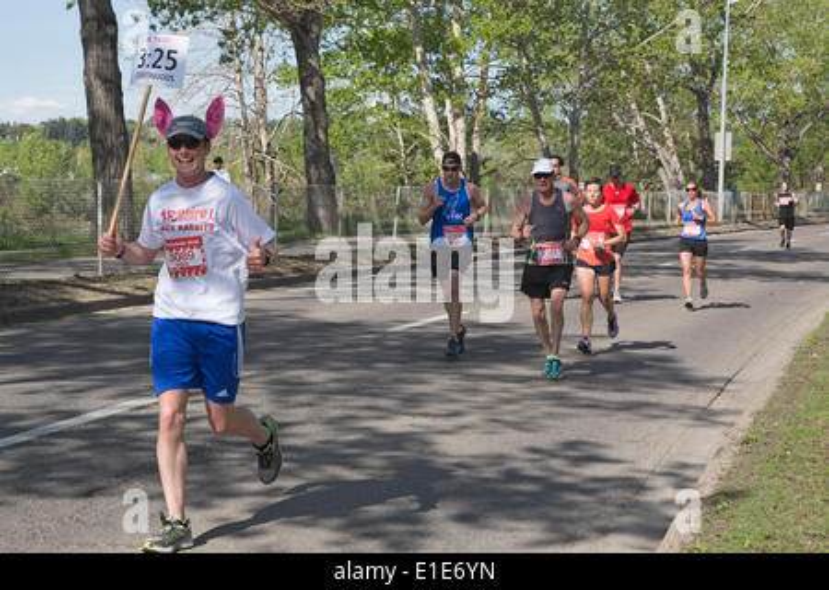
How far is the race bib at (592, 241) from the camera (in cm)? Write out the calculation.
Opposite edges: (580, 242), (605, 242)
Actual size ≈ 26.0 cm
Size in pixels = 605 - 580 = 25 px
Focal length ≈ 1010 px
Distance from the camera = focal length · actual size / size in pixels = 1010 · 26.0 / 25 = 1050.4 cm
